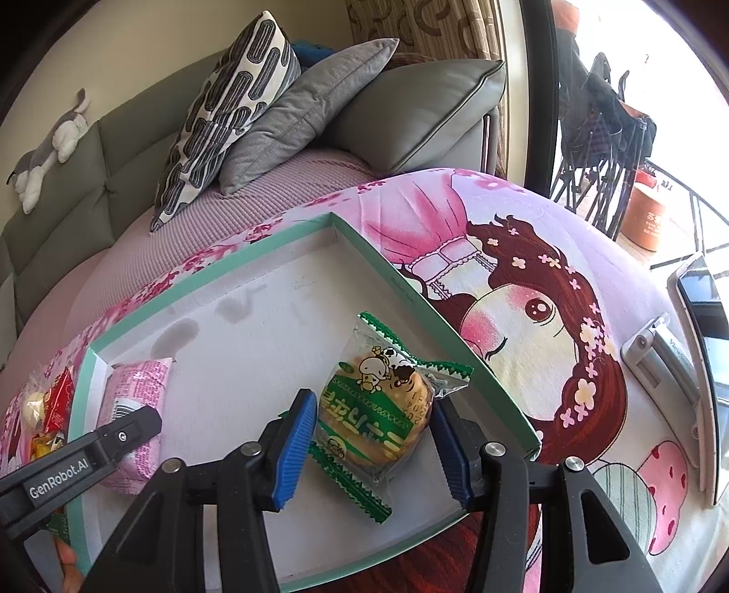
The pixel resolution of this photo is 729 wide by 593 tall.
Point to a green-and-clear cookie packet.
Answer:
(377, 405)

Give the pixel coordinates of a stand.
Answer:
[662,372]

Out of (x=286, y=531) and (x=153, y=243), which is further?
(x=153, y=243)

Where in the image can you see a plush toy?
[49, 146]

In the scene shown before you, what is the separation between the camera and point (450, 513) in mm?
98

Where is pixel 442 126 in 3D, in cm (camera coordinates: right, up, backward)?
(10.7, 28.7, -33.0)

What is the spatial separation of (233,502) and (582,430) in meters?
0.154

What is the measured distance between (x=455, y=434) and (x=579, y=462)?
44 mm

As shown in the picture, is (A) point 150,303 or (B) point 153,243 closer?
(A) point 150,303

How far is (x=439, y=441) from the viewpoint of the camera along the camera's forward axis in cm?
9.4

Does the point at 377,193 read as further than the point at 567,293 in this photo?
Yes

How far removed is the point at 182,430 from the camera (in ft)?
0.465

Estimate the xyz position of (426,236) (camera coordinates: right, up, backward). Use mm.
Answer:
(49, 73, -230)

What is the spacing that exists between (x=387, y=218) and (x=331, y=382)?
0.627 feet

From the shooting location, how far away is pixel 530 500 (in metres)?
0.061

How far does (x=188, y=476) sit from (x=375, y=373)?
81 mm

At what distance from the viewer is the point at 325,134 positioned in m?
0.453

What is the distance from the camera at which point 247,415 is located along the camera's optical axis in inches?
5.73

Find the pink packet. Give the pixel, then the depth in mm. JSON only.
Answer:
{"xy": [136, 388], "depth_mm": 134}

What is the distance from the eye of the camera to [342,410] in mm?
112

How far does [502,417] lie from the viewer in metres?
0.108
